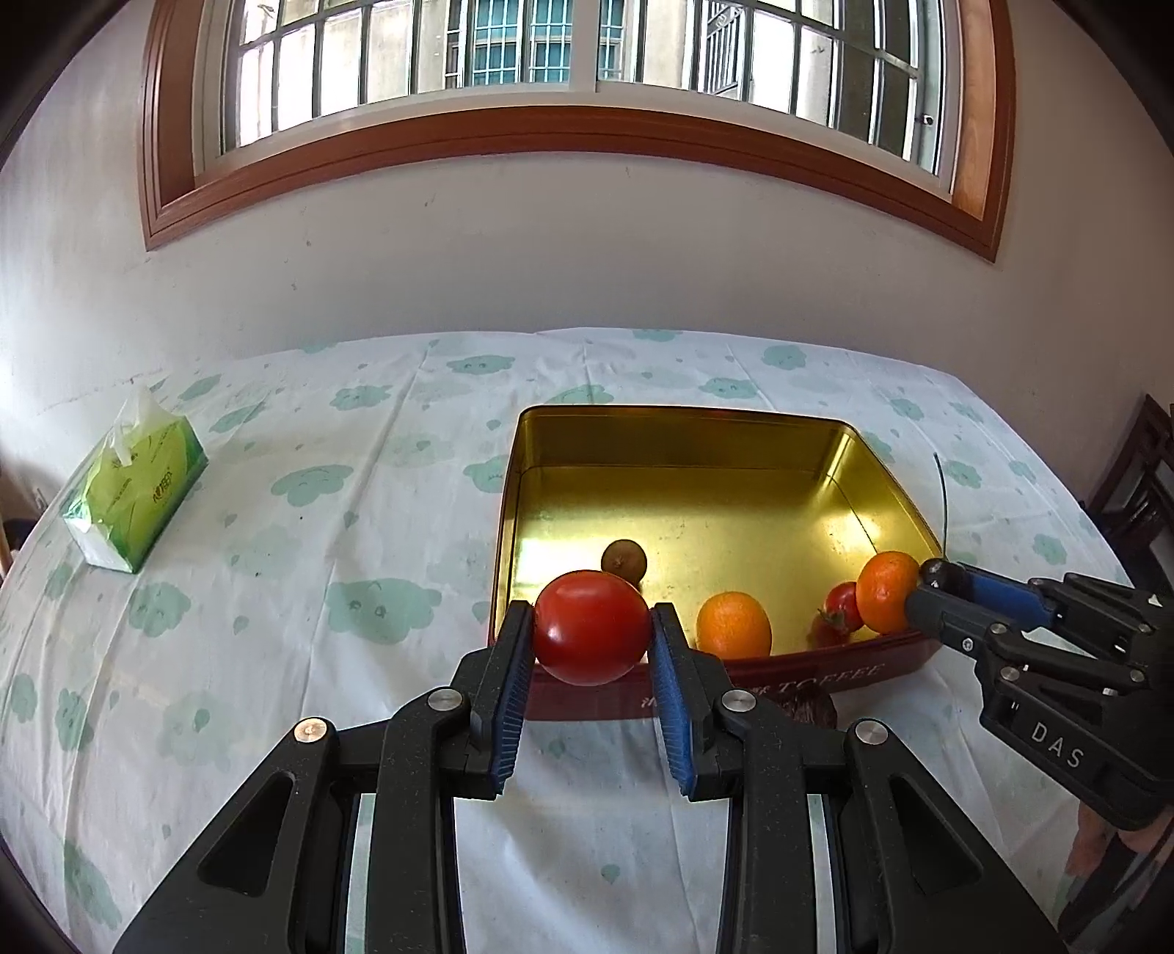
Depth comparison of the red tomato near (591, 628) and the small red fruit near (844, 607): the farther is the small red fruit.
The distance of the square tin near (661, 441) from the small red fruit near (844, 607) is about 16.0 cm.
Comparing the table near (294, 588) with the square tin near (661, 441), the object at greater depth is the square tin.
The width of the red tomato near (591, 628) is 2.8 cm.
